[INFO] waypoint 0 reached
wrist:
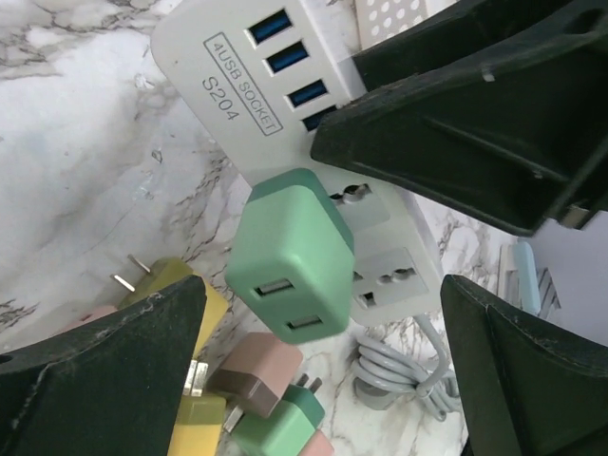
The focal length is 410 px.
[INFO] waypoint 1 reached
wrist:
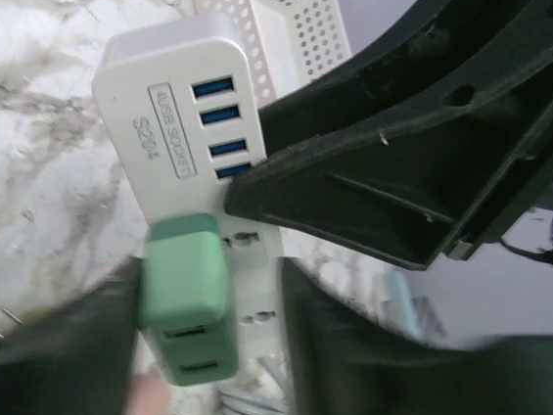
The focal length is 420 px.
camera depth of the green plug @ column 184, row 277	12.6 cm.
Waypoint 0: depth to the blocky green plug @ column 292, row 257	11.4 cm.
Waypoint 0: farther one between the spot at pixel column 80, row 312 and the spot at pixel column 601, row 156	The spot at pixel column 80, row 312.
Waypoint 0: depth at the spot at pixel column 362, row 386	34.0 cm.
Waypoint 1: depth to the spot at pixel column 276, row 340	19.6 cm.
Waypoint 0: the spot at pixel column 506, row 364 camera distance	8.8 cm.
